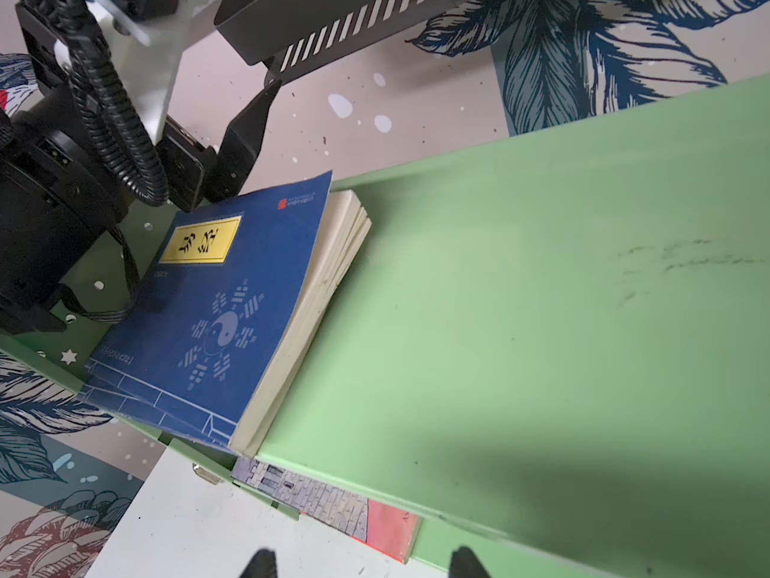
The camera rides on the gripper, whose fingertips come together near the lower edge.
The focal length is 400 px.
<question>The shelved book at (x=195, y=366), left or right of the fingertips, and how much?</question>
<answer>8.3 cm to the left</answer>
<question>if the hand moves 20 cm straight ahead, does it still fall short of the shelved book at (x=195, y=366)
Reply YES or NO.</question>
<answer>NO</answer>
